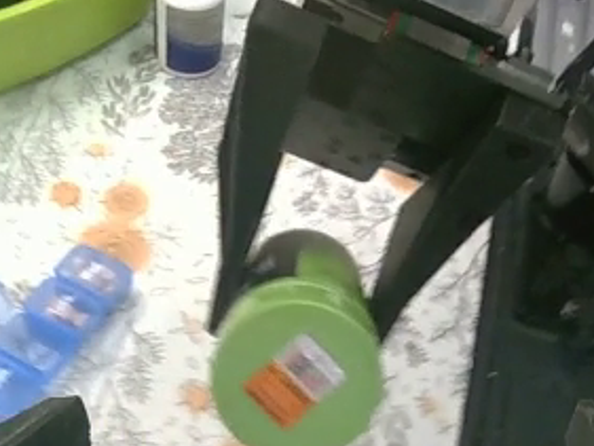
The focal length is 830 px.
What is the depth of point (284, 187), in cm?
57.6
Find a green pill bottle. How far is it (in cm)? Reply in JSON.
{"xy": [299, 387], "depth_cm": 23.4}
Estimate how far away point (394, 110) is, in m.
0.273
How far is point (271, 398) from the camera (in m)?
0.234
